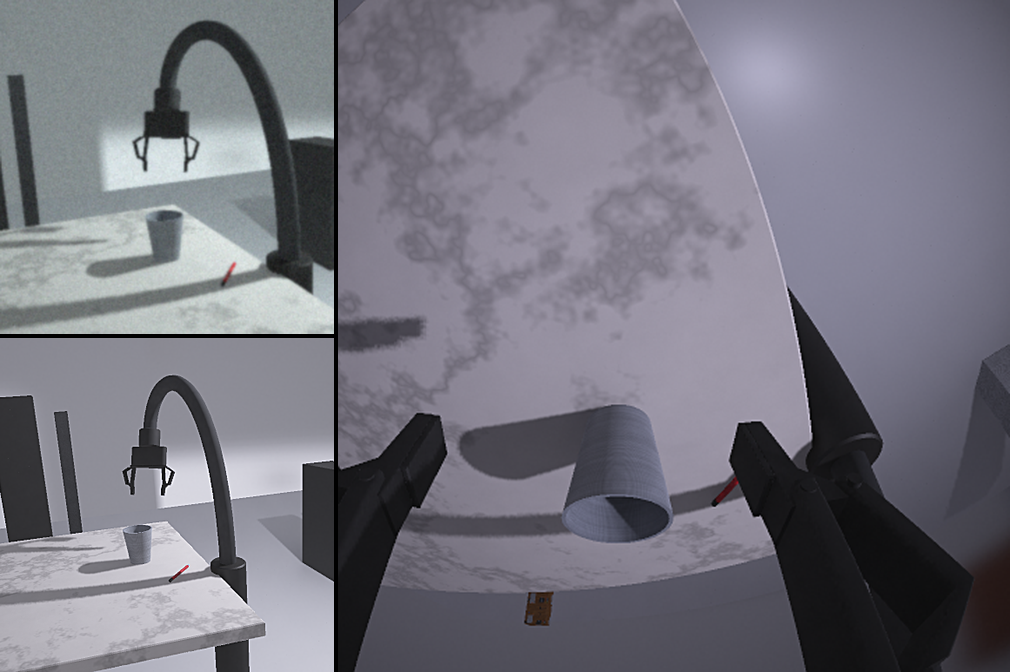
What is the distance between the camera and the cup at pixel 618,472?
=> 25.3 cm
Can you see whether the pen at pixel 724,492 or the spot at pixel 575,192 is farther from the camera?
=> the pen at pixel 724,492
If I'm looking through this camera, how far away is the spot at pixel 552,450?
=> 34.8 cm
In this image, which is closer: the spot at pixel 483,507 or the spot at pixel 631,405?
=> the spot at pixel 631,405
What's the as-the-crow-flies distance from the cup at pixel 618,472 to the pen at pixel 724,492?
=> 20.2 cm
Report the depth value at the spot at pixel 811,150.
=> 110.0 cm
